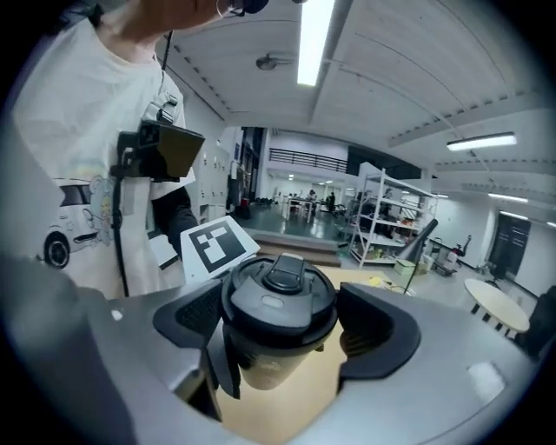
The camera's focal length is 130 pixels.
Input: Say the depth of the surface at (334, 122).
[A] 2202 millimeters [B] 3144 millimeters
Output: A
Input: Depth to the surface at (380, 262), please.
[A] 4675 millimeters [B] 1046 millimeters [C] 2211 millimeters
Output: C
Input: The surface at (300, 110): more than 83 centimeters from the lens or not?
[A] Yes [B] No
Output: A
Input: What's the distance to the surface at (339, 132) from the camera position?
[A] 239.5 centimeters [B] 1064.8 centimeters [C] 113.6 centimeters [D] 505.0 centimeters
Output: A
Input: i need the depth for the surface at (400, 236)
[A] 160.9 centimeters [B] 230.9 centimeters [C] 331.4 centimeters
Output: B
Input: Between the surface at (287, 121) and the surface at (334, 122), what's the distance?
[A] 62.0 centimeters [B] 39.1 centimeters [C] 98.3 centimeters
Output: C
